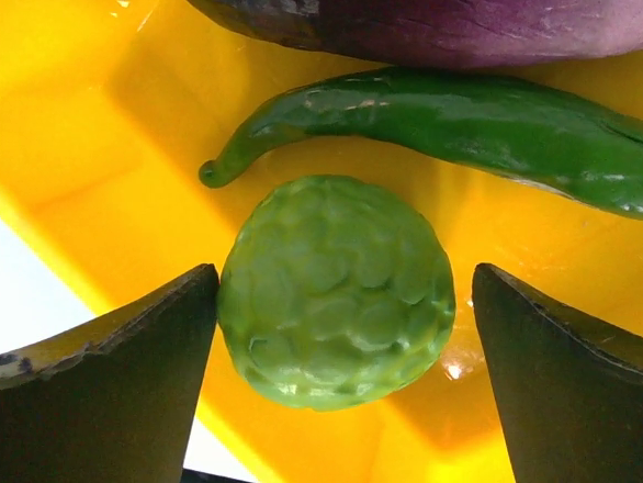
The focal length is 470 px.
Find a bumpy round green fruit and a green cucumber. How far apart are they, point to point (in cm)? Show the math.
Bumpy round green fruit: at (337, 306), depth ≈ 11.4 cm
Green cucumber: at (494, 136), depth ≈ 12.8 cm
Gap across the image ≈ 6.1 cm
Depth gap = 12.8 − 11.4 = 1.4 cm
Straight-line distance = √(gap across the image² + depth gap²) = √(6.1² + 1.4²) = 6.3 cm
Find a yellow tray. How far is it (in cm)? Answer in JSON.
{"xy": [21, 99], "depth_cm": 15.5}
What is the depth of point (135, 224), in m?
0.17
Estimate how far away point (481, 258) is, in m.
0.17
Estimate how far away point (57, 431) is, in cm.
6.7
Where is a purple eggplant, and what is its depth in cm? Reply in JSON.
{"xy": [494, 6], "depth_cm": 11.0}
